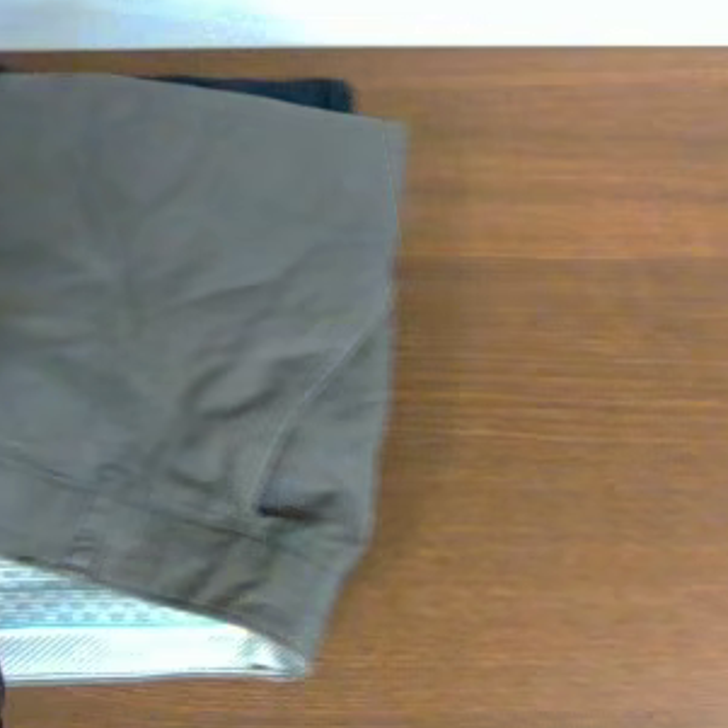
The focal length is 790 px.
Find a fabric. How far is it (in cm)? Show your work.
Position in the image: (68, 260)
Endpoints: (34, 675), (70, 77)
Size in the image = √((70 - 34)² + (675 - 77)²) = 599 px
True size ≈ 26.1 cm
Depth = focal length · true size / size in the image = 790 · 26.1 / 599 = 34.4 cm
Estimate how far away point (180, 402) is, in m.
0.334
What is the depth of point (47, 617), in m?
0.309
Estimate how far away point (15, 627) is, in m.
0.305
